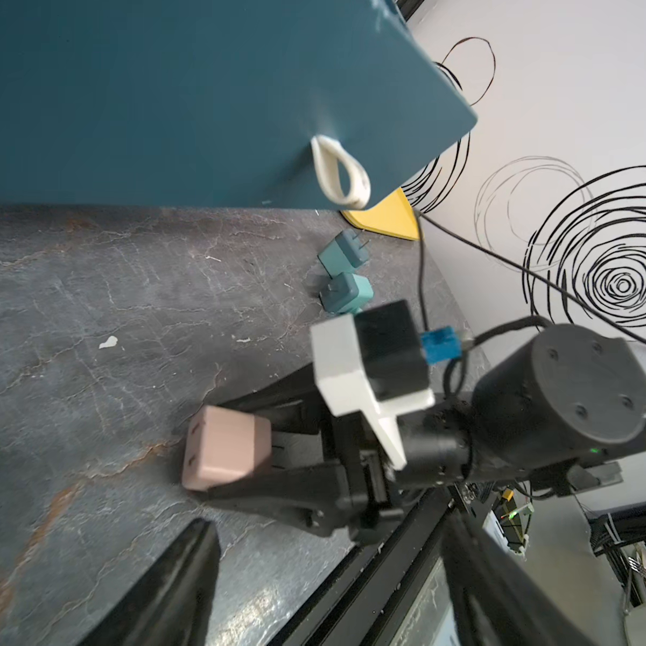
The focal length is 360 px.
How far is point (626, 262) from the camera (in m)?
0.60
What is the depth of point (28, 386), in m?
0.18
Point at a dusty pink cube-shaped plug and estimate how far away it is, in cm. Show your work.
Pixel: (227, 436)
Edge pixels: (186, 445), (269, 457)
Apparent size = √((269 − 186)² + (457 − 445)²) = 84 px
Actual size ≈ 4.8 cm
Distance from the camera = focal length × actual size ÷ apparent size = 360 × 4.8 ÷ 84 = 20.6 cm
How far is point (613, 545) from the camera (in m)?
0.61
